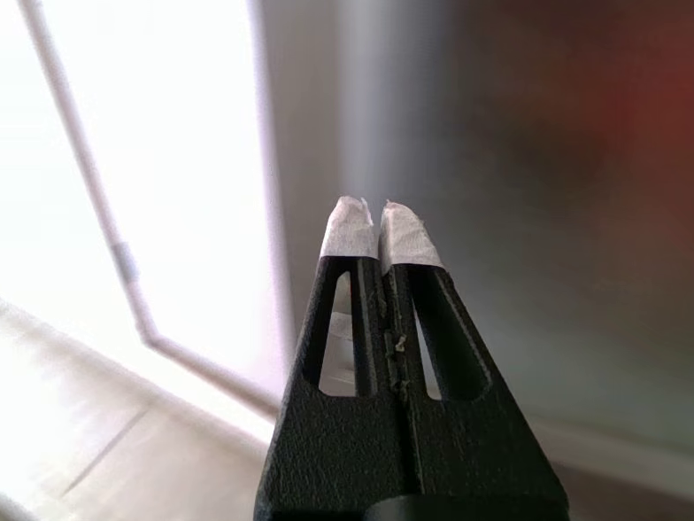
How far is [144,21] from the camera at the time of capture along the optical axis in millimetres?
720

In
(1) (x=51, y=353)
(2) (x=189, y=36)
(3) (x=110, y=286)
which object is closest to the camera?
(2) (x=189, y=36)

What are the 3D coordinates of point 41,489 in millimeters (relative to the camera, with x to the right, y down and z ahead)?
(-701, 523, 1298)

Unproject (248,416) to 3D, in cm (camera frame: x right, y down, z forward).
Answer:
(-21.2, 33.1, 123.2)

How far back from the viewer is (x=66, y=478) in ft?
4.320

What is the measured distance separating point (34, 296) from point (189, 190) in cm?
86.1

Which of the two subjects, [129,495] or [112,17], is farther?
[129,495]

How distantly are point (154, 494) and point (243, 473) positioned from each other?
0.203 metres

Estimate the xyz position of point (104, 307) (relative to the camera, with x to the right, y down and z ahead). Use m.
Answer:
(-0.547, 0.106, 1.278)

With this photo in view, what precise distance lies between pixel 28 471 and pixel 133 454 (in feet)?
0.802

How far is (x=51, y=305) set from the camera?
1.453 meters

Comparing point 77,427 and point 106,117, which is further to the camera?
point 77,427

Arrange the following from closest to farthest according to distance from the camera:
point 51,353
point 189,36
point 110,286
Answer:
point 189,36
point 110,286
point 51,353

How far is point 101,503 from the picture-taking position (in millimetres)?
1277

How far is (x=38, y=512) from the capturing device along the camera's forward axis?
126.0 centimetres

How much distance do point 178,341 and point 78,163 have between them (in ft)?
1.457

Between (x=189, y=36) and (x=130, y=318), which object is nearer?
(x=189, y=36)

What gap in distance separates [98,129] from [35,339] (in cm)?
92.3

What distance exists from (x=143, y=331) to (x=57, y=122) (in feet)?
1.812

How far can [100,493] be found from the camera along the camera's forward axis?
128.9 cm

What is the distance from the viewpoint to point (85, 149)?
3.193 ft

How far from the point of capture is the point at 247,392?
48.24 inches

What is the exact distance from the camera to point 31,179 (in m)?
1.078
